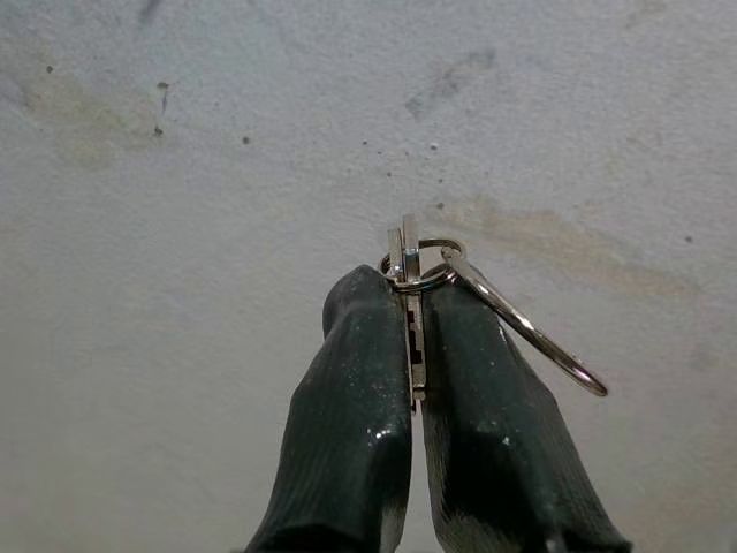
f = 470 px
Guess how far point column 120, row 415 is from the lens. Report lengths in mm. Digits only.

395

Locate any keys with one point.

column 410, row 302

